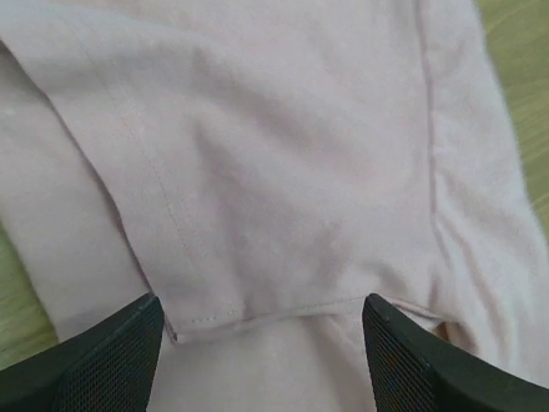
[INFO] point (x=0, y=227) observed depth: 17.0 cm
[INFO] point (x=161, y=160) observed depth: 19.7 cm
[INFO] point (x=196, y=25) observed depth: 21.1 cm
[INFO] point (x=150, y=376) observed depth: 13.3 cm
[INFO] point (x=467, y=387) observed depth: 7.5 cm
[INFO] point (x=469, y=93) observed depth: 27.0 cm
